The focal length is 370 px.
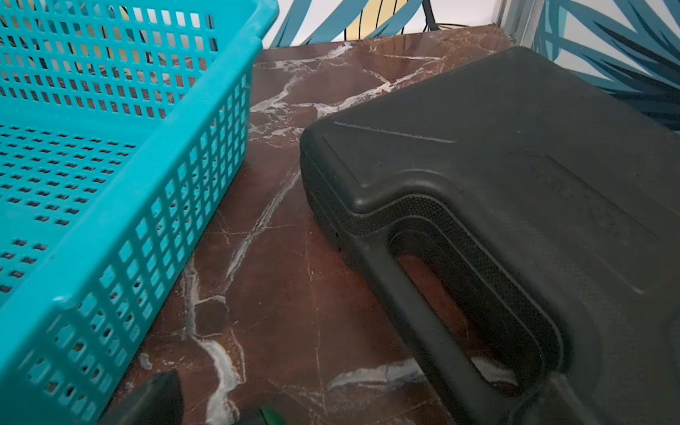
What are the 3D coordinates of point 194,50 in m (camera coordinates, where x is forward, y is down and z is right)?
(0.254, -0.106, -0.101)

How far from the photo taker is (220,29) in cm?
24.0

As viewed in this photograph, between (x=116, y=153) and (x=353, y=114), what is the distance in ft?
0.642

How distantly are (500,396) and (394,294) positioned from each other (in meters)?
0.054

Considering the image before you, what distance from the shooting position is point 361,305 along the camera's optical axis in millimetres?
214

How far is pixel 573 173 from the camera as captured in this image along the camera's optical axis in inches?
7.06

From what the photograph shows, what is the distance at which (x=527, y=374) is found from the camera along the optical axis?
16.3cm

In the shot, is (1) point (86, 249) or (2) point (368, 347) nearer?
(1) point (86, 249)

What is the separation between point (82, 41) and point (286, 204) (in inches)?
7.36

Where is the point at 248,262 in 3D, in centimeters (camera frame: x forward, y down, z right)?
(23.3, 2.7, -5.5)

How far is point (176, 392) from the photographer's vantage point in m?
0.099

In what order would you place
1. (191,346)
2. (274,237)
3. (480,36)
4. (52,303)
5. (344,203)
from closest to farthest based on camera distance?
1. (52,303)
2. (344,203)
3. (191,346)
4. (274,237)
5. (480,36)

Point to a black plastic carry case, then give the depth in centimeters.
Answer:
(634,255), 15.1 centimeters

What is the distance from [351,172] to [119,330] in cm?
12.2

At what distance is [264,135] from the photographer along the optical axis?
305 millimetres

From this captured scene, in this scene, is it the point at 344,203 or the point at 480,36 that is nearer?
the point at 344,203

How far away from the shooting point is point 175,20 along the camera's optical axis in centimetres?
24.4

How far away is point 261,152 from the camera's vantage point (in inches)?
11.50
